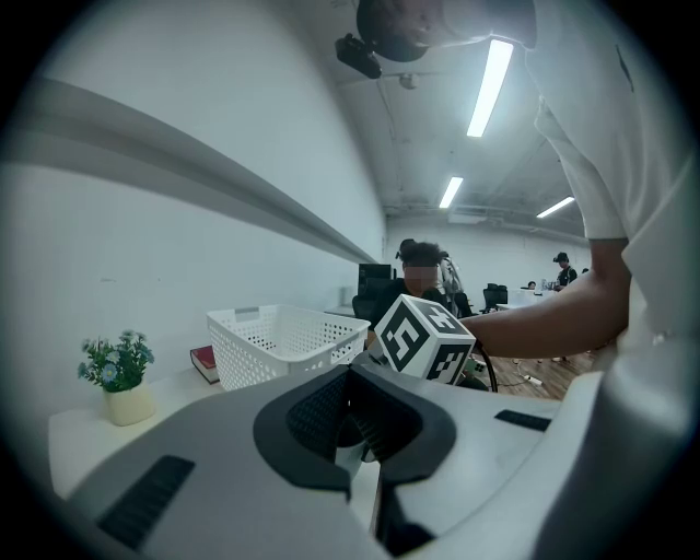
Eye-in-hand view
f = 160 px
**Question:** what depth is point [294, 258] at
Report lengths in inches. Reply in plain English.
**Answer:** Around 46.2 inches.

**Question:** whether point [283, 392] is farther from the viewer than point [312, 257]
True or false?
**Answer:** False

**Question:** what is distance of point [270, 275] to the camera
Report lengths in inches. Reply in plain English.
**Answer:** About 37.4 inches from the camera.

**Question:** Which is closer: point [469, 288], point [284, 132]? Reply in plain English.
**Answer:** Point [284, 132], by the look of it.

